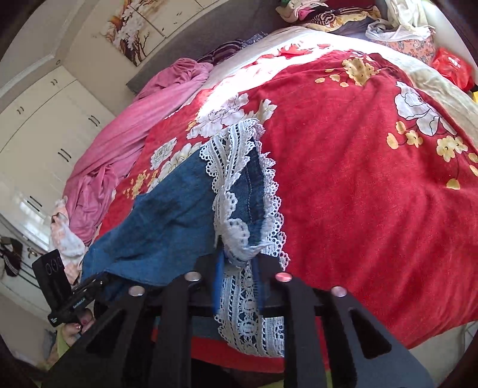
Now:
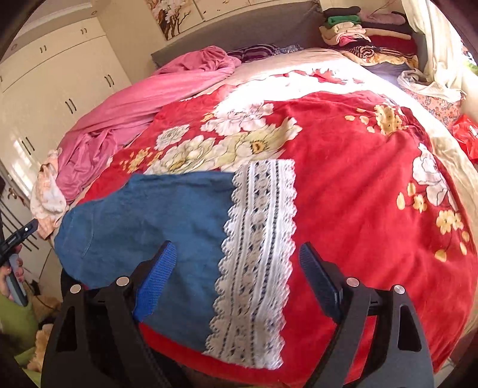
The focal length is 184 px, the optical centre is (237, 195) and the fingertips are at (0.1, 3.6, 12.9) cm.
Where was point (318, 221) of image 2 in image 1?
[309, 186]
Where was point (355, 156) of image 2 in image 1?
[333, 113]
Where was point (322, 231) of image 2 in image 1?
[315, 195]
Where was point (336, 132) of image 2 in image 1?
[310, 98]
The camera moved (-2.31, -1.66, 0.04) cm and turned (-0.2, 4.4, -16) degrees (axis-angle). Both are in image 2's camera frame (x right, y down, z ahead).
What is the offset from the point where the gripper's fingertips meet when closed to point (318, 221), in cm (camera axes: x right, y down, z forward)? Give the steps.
In image 1: (309, 186)
Lens distortion: too large to triangulate
Depth ~ 15.9 cm
Right of the camera ~ 7.6 cm
Down from the camera ~ 2.4 cm
From the fingertips = (right, down, depth) - fingertips = (7.6, 2.4, 15.9) - (0.1, 3.6, 12.9) = (7.5, -1.2, 3.0) cm
Between the fingers? no
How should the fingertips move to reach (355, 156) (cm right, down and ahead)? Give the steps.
In image 1: (333, 113)
Lens distortion: too large to triangulate
Depth ~ 18.7 cm
Right of the camera ~ 14.5 cm
Down from the camera ~ -4.8 cm
From the fingertips = (right, down, depth) - fingertips = (14.5, -4.8, 18.7) - (0.1, 3.6, 12.9) = (14.4, -8.4, 5.8) cm
Between the fingers? no
